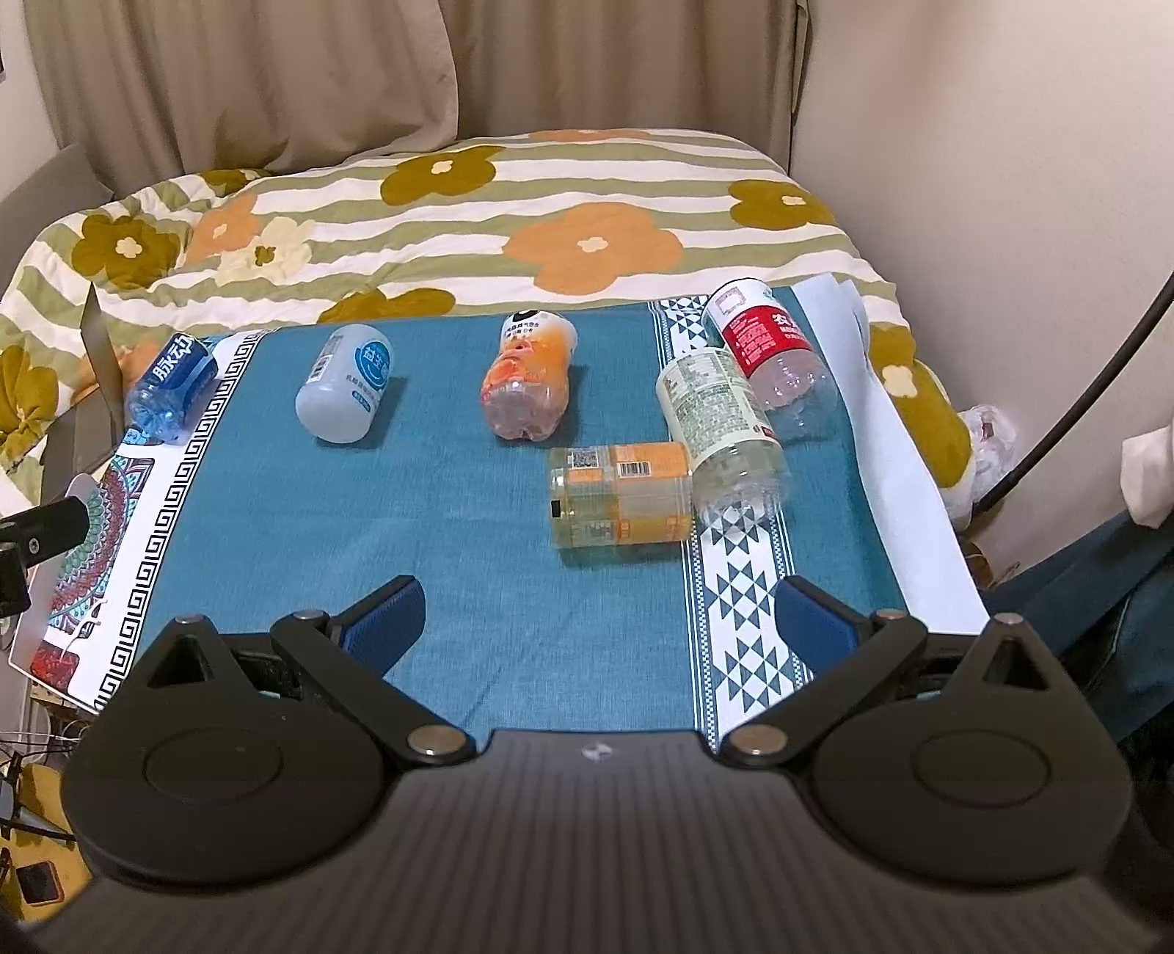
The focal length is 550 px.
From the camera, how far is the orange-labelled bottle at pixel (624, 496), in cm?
roughly 28.8 cm
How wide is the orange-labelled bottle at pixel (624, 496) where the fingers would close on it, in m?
roughly 0.075 m
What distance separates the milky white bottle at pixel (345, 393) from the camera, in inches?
roughly 13.6 in
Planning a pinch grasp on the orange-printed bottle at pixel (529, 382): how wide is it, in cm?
roughly 5.3 cm
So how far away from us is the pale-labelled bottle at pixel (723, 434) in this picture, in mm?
roughly 305 mm
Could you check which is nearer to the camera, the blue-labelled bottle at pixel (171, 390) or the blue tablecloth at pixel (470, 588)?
the blue tablecloth
